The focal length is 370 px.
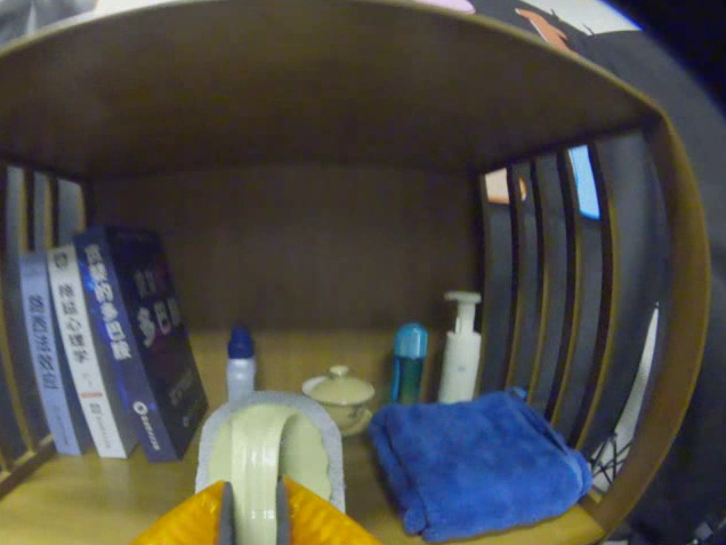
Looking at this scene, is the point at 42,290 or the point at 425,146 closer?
the point at 42,290

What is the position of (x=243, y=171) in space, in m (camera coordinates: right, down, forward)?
(-0.144, -0.155, 0.456)

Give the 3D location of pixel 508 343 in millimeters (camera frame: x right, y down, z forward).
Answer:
(187, 90, 440)

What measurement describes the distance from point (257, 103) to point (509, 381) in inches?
16.87

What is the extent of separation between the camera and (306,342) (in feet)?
1.54

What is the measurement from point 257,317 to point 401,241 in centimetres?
22.1

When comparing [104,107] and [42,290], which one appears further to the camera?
[42,290]

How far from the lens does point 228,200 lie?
1.480 feet

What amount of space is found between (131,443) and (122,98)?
374mm

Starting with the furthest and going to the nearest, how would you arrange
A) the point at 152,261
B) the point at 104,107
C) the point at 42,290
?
the point at 152,261
the point at 42,290
the point at 104,107

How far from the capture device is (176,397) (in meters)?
0.33

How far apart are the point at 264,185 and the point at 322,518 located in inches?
17.44

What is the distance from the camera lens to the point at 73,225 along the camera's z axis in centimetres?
36.4

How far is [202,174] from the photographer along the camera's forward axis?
44.3 cm

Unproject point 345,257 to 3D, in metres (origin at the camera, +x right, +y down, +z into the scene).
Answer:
(-0.022, -0.022, 0.485)

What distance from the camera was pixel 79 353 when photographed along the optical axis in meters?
0.26

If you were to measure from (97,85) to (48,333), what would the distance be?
0.853 ft

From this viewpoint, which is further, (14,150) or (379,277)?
(379,277)

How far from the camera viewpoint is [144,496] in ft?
0.73

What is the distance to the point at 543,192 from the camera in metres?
0.38

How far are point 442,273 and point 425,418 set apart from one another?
24.7 centimetres

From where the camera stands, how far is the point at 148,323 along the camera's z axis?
0.32 m

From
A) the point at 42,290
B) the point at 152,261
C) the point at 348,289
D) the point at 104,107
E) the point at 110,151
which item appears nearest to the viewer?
the point at 104,107
